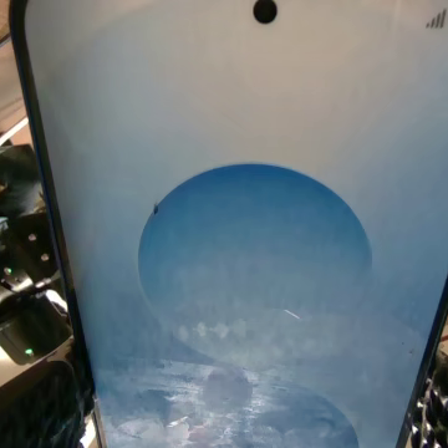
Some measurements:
Say the depth of the phone at x=268, y=132.

From where the picture was taken, the phone at x=268, y=132 is about 6.8 cm away.

How far is the phone at x=268, y=132 displaced sideways from the gripper fingers?

Laterally, the phone at x=268, y=132 lies away from the gripper tips by 0.3 cm right.

